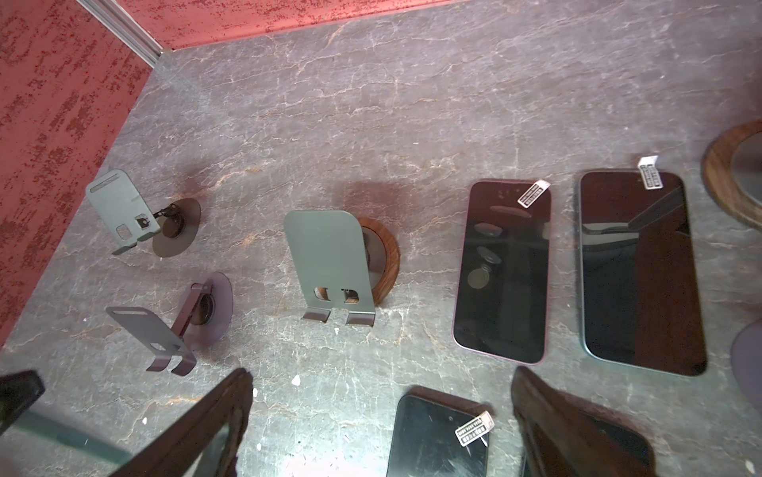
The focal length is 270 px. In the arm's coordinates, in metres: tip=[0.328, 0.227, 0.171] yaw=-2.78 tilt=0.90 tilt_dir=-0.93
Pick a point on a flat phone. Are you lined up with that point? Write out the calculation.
Flat phone: at (437, 437)
Spot straight below the gripper: (433, 363)
Error right in the image ≈ 0.000 m
Error up in the image ≈ -0.049 m
Image right, in the arm's axes = (cos(yaw), sin(yaw)) = (cos(-2.78), sin(-2.78)) = (-0.935, -0.354)
Image up, in the arm's axes = (-sin(yaw), cos(yaw)) = (0.354, -0.935)
Move = error right × image right + error up × image up = 0.000 × (-0.935, -0.354) + (-0.049) × (0.354, -0.935) = (-0.017, 0.046) m
Target = tip + move = (0.328, 0.227) + (-0.017, 0.046) = (0.311, 0.273) m
Length of the move = √((-0.017)² + 0.046²) = 0.049 m
Lined up (within 0.02 m)? 0.049 ≥ 0.02, so no
